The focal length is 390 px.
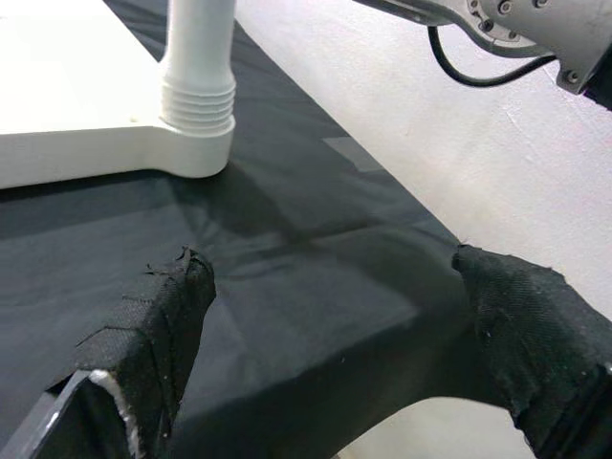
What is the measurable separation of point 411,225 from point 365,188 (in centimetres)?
5.4

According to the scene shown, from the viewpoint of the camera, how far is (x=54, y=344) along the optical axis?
15.3 centimetres

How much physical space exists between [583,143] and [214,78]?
337 millimetres

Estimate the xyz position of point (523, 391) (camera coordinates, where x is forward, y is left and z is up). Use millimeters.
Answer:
(75, -41, -32)

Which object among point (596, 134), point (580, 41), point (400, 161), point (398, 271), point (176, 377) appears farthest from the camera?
point (400, 161)

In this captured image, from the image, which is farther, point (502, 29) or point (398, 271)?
point (398, 271)

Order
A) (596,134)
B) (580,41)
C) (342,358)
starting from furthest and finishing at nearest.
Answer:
(596,134) > (342,358) > (580,41)

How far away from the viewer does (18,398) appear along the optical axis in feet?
0.44

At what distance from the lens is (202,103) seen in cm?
23.5

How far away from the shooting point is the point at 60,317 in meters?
0.16

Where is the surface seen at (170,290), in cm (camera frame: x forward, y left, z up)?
(7.8, 2.8, -1.2)

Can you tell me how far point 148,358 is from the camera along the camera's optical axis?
0.07m

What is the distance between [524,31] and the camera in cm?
17.7

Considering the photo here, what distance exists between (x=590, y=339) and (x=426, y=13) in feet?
0.65

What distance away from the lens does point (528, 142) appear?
39.3 centimetres

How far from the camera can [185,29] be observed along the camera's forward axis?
0.704 feet

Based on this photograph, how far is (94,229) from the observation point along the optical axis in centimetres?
20.4

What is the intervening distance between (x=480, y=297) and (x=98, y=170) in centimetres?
21.0

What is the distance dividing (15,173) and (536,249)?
0.45 metres

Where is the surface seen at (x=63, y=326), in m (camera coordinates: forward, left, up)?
(0.160, 0.103, -0.041)

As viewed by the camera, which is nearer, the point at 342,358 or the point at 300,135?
the point at 342,358

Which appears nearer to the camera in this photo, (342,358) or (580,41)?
(580,41)

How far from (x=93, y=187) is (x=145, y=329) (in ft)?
0.63
